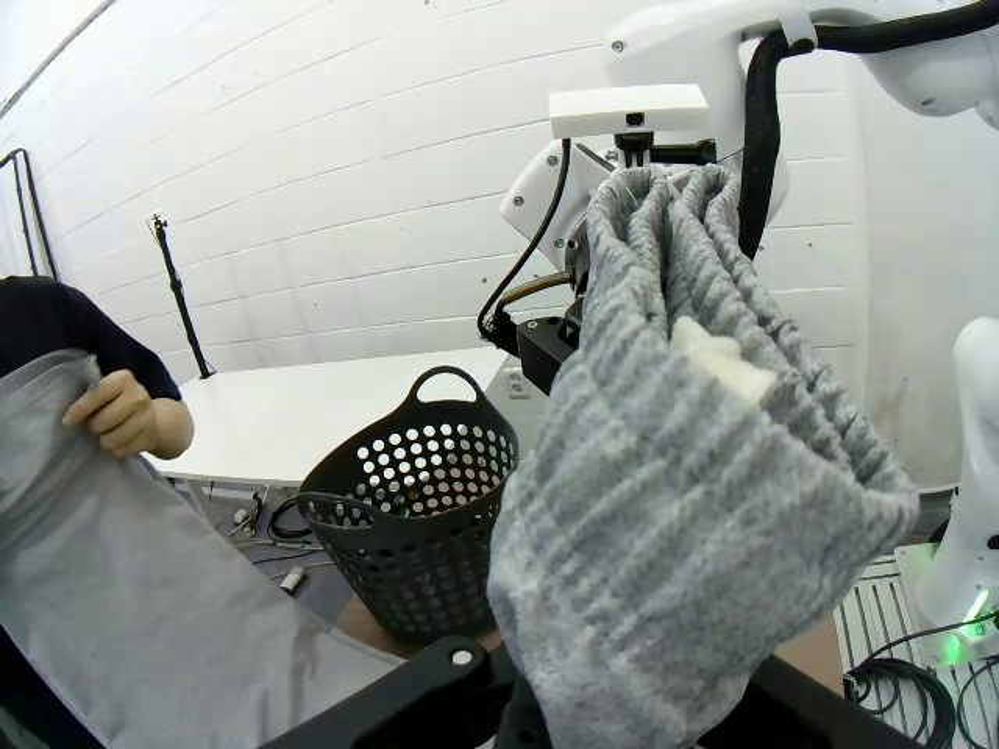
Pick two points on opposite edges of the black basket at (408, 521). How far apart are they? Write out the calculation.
Actual span ≈ 22.4 cm
Opposite edges: (351, 585), (517, 452)
Span in the image = √((517 - 351)² + (585 - 452)²) = 213 px
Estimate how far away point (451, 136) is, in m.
1.71
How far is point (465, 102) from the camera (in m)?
1.65
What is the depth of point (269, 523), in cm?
239.5
